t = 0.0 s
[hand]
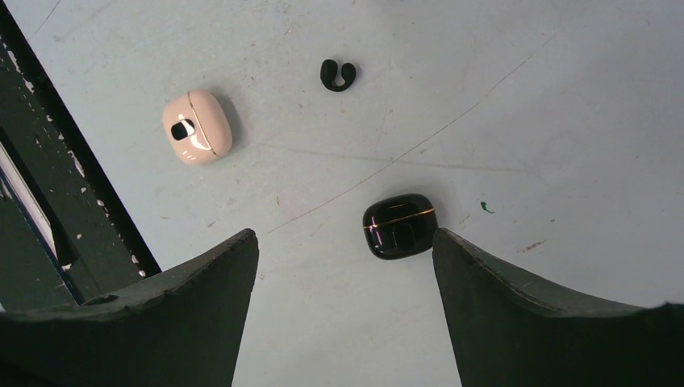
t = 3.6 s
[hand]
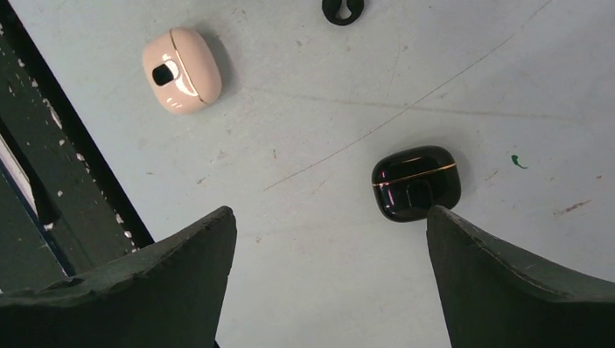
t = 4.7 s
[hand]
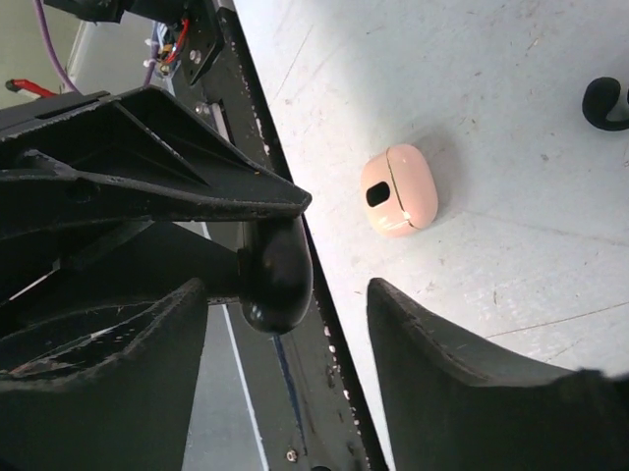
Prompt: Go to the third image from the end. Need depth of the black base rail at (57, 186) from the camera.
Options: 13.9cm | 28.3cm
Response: 28.3cm

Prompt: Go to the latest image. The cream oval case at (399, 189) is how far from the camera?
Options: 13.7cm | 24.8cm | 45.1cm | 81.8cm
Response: 24.8cm

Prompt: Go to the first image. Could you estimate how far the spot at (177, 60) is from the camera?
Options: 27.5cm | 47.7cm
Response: 27.5cm

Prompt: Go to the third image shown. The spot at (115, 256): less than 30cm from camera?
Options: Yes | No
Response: Yes

